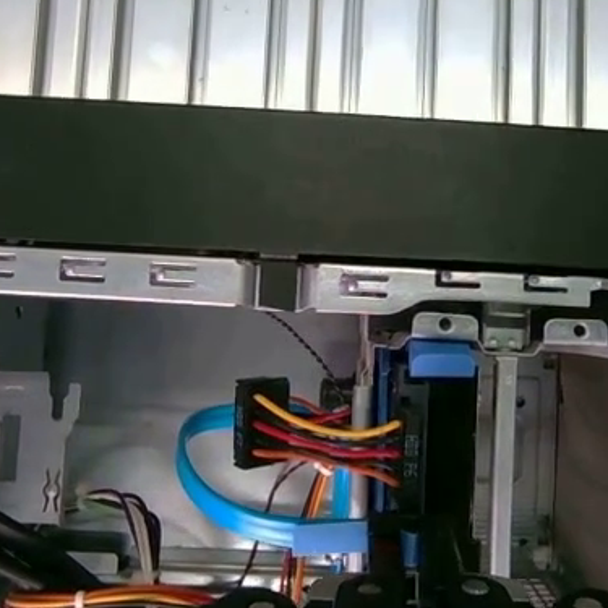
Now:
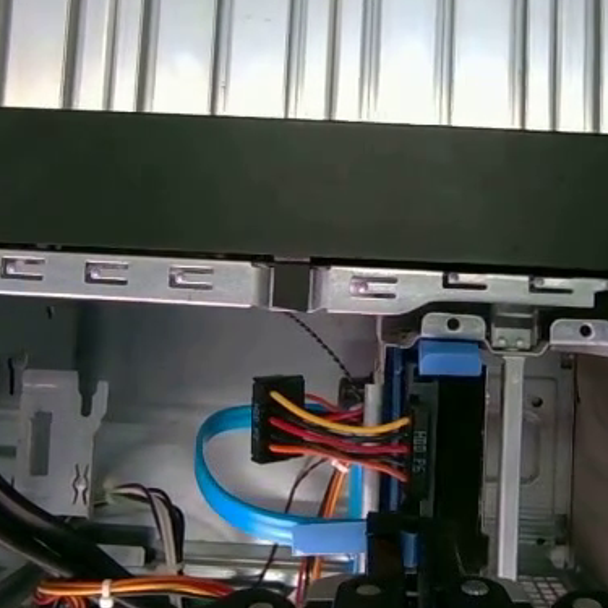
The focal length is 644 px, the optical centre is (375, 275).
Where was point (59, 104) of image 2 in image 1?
[28, 95]
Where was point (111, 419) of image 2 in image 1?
[83, 421]
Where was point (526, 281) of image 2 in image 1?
[520, 279]
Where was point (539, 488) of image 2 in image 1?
[521, 489]
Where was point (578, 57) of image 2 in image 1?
[561, 55]
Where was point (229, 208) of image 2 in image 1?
[213, 202]
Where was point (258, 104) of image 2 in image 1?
[237, 98]
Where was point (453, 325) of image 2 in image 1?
[445, 325]
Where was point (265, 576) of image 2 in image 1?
[243, 582]
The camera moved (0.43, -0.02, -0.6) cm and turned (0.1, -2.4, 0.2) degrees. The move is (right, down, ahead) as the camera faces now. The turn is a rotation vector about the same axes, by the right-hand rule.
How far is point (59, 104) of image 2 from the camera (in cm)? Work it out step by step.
In image 1: (28, 95)
Lens distortion: small
Without the rotation = (28, 95) rotated by (-0.1, 2.4, -0.2) degrees = (62, 101)
Parallax in x = 62 - 59 = 3 px, too small to triangulate
Depth by eye ≈ 34.0 cm
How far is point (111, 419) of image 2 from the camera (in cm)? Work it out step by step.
In image 1: (83, 421)
Lens distortion: small
Without the rotation = (83, 421) rotated by (-0.1, 2.4, -0.2) degrees = (115, 421)
Parallax in x = 115 - 111 = 4 px, too small to triangulate
Depth by eye ≈ 32.9 cm
